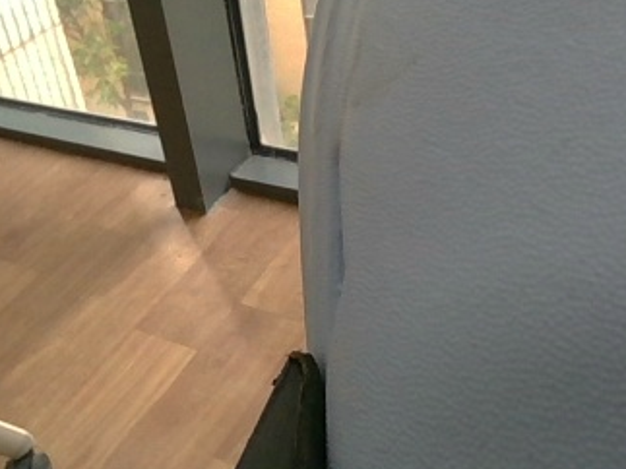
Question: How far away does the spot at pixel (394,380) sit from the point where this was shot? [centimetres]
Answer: approximately 7.2 centimetres

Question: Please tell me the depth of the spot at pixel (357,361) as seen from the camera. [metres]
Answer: approximately 0.075 metres

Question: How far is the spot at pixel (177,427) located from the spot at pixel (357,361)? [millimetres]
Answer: approximately 812 millimetres

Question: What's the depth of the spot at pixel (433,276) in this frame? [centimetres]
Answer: approximately 7.1 centimetres

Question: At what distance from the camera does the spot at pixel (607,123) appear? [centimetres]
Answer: approximately 6.8 centimetres

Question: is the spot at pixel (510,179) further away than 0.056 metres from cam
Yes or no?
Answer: yes

